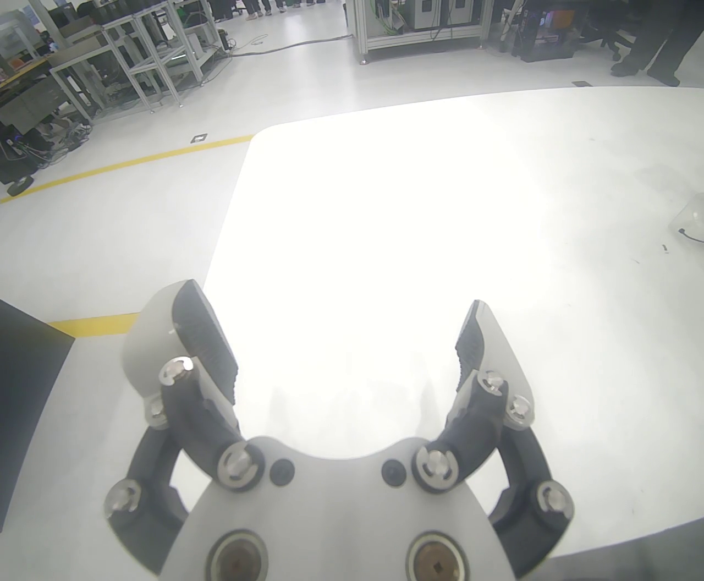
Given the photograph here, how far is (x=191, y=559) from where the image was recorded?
46 millimetres

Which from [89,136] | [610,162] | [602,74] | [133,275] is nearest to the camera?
[610,162]

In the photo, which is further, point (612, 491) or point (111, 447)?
point (111, 447)

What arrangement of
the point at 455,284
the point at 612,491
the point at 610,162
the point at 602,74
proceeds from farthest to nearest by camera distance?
the point at 602,74 > the point at 610,162 > the point at 455,284 > the point at 612,491

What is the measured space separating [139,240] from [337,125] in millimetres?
1598

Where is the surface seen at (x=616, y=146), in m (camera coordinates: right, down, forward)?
(0.386, -0.203, 0.332)

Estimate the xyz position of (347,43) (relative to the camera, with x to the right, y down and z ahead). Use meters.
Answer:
(0.078, -2.887, 2.916)

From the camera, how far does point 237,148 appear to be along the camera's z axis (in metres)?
1.944

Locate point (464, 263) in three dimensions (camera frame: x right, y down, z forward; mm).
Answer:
(122, -28, 258)

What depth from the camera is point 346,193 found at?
340 millimetres

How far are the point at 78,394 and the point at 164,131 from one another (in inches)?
91.56

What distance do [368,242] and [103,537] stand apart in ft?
4.183

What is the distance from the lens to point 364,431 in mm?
187

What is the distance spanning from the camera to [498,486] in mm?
158

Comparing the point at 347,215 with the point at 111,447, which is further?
the point at 111,447

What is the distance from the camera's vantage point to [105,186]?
195.6 centimetres

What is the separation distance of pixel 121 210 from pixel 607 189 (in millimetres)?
2352

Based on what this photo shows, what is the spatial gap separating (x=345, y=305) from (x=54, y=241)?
247.5cm

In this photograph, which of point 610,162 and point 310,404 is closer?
point 310,404

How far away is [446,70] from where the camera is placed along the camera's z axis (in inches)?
84.61

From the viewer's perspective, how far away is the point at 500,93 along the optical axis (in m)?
0.445

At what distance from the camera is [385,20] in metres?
2.350

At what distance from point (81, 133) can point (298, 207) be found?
3.844m
